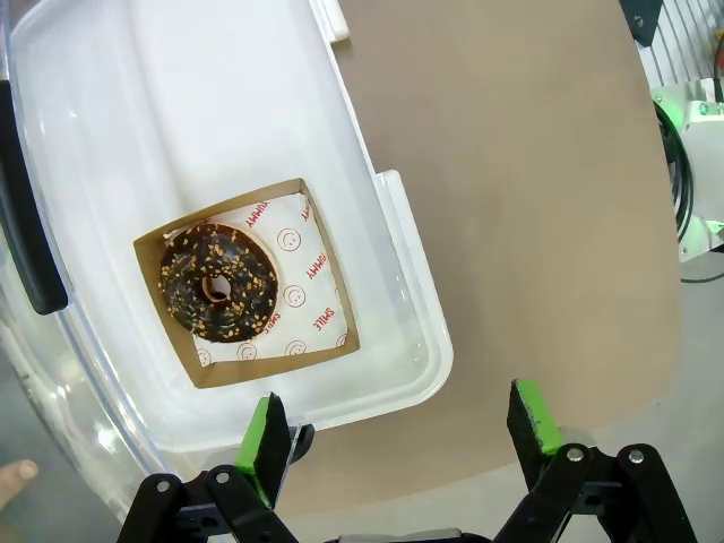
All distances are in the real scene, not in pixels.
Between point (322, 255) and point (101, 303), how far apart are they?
0.699 feet

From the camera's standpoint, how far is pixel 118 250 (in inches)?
12.23

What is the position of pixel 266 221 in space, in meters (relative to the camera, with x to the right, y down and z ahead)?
(-0.070, -0.041, 0.296)

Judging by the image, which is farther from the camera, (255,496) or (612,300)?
(612,300)

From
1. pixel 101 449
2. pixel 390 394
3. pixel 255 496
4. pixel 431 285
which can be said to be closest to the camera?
pixel 255 496

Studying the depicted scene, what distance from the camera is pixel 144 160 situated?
0.948 ft

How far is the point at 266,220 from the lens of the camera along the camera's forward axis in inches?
11.66

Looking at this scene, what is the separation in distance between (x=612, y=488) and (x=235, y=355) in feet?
0.961

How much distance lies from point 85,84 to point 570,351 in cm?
49.4

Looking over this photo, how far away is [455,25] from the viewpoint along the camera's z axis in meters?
0.265

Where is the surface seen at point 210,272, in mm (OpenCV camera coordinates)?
(-108, -3, 282)

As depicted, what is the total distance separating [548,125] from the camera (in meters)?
0.284

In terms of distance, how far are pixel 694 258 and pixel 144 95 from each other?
0.678m

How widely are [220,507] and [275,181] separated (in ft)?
0.799

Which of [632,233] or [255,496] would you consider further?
[632,233]

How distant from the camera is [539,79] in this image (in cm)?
27.5

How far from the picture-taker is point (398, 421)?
355 mm

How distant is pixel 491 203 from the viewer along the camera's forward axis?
30.2cm

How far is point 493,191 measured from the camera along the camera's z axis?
0.983ft

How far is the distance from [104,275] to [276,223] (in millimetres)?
171

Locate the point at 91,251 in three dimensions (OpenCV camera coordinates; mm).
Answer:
(-240, -22, 310)

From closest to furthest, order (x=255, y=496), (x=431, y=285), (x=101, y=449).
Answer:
(x=255, y=496) → (x=431, y=285) → (x=101, y=449)

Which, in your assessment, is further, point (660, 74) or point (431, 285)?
point (660, 74)
